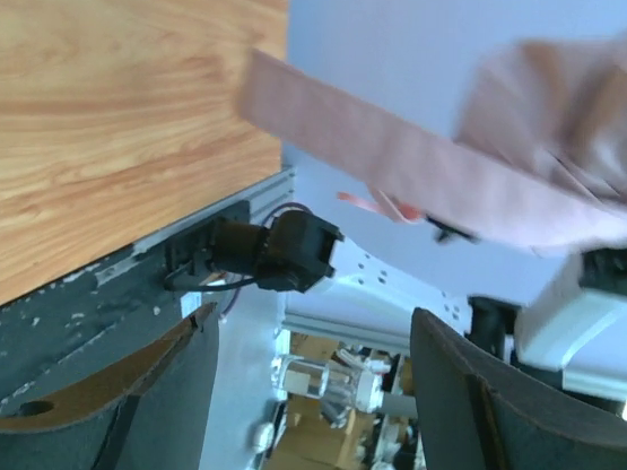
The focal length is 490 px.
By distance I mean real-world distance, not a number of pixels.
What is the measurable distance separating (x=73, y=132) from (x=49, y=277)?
11.0 cm

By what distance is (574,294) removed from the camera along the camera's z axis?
44.9cm

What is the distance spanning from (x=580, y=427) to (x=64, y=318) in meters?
0.404

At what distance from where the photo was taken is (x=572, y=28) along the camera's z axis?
68.0 cm

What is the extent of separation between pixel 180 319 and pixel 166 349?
0.013 metres

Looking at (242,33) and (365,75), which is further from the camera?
(365,75)

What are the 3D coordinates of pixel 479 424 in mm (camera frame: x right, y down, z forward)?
(28, 32, 81)

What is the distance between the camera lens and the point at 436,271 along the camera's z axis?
0.851 metres

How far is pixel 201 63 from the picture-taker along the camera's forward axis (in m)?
0.530

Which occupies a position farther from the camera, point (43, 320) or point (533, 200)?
point (43, 320)

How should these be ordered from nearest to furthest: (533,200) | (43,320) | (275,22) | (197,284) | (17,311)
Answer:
(533,200)
(17,311)
(43,320)
(197,284)
(275,22)

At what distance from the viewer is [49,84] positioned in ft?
1.107

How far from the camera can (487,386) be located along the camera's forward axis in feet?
0.267

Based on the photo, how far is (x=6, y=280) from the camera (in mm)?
327

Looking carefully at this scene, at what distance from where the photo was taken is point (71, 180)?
0.372 metres

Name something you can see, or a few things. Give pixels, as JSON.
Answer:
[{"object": "flat pink band", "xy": [368, 148]}]

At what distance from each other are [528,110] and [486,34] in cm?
54.9

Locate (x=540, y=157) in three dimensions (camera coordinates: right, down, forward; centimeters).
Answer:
(11.2, -3.8, 24.0)
